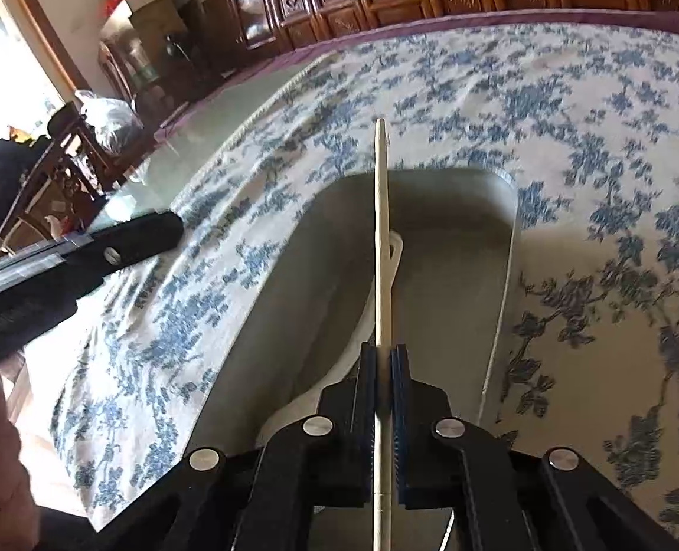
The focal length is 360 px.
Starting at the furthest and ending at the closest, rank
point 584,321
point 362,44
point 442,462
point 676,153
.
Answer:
1. point 362,44
2. point 676,153
3. point 584,321
4. point 442,462

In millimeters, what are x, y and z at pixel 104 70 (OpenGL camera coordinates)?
(-1351, 1106, -1472)

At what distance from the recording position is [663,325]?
13.1 centimetres

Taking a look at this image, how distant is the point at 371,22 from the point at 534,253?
1.332 meters

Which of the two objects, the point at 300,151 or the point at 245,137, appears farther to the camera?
the point at 245,137

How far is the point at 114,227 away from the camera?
12.8 cm

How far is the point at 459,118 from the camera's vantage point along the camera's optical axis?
310 millimetres

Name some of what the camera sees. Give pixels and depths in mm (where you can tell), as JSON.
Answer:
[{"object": "white spoon", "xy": [394, 252]}, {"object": "grey metal tray", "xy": [433, 223], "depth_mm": 225}, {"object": "pale chopstick", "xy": [381, 223]}]

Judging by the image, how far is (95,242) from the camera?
113 millimetres

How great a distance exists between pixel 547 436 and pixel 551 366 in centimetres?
3.6

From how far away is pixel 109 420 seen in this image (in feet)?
0.860

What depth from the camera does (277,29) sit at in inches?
53.62

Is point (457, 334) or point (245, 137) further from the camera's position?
point (245, 137)

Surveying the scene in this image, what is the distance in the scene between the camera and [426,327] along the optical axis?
19.5 centimetres

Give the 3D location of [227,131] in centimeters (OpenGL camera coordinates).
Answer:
(-20.0, 24.5, -57.6)

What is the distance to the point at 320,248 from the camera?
8.98 inches

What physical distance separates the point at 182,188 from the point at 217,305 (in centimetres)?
28.9

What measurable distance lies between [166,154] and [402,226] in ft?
2.139
